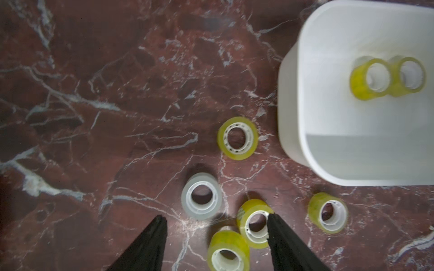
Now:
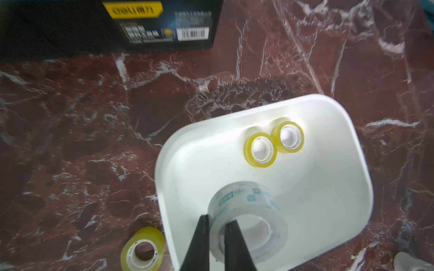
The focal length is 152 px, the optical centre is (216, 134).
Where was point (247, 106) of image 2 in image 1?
hidden
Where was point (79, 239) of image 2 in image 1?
[178, 107]
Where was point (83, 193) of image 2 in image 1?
[188, 65]
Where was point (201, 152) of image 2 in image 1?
[306, 64]
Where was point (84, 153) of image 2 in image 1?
[197, 28]
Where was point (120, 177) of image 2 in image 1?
[224, 63]
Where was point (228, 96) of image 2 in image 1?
hidden
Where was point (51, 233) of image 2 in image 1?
[156, 93]
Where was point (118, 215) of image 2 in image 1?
[215, 98]
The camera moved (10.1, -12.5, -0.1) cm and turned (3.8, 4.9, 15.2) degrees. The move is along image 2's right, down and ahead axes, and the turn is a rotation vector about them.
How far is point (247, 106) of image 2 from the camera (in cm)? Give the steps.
Match in image 1: hidden, so can't triangulate
Estimated depth: about 24.7 cm
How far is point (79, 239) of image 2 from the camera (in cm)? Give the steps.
Match in image 1: (178, 107)
Lens distortion: small, but non-square pixels can throw off triangulation
Estimated depth: about 18.8 cm
